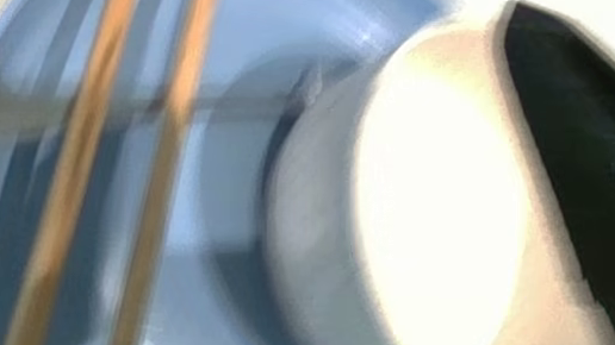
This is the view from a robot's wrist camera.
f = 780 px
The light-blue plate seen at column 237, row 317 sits 22 centimetres from the camera.
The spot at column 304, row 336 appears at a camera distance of 22 centimetres.
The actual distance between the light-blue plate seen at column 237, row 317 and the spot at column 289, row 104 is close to 7 centimetres.
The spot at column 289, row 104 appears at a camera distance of 24 centimetres.
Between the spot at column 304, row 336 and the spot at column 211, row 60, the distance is 8 centimetres.
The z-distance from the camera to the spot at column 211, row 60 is 23 centimetres.
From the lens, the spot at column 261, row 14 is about 25 centimetres away.
